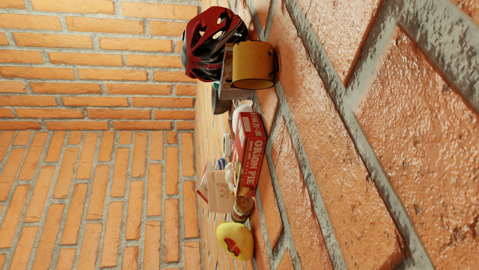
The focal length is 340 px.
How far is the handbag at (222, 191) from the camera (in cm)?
130.6
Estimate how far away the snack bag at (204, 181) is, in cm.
132.9
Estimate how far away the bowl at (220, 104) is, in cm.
143.8
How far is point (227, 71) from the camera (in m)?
0.947
